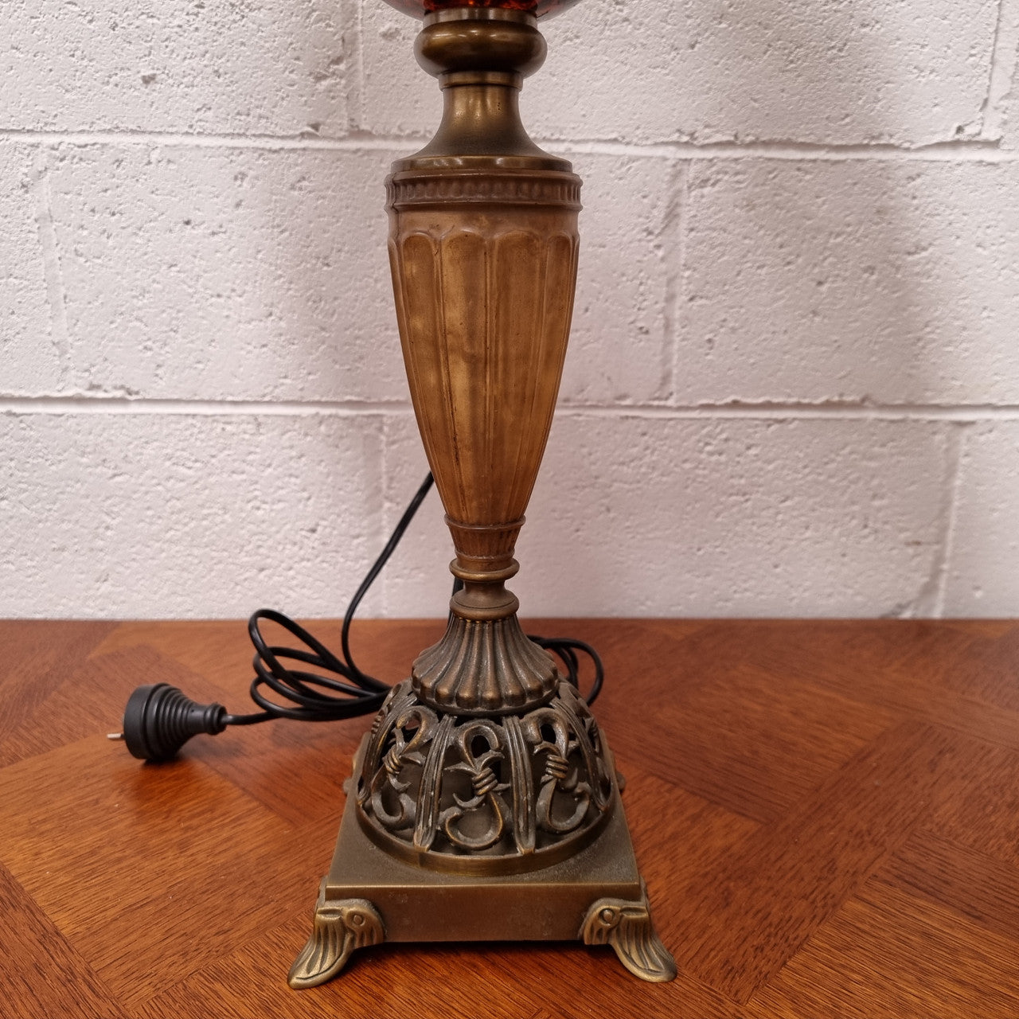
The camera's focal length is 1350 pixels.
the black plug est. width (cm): 4.1
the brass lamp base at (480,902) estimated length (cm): 15.0
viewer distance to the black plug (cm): 74.4
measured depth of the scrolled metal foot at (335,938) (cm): 60.8
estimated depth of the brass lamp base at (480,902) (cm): 61.3
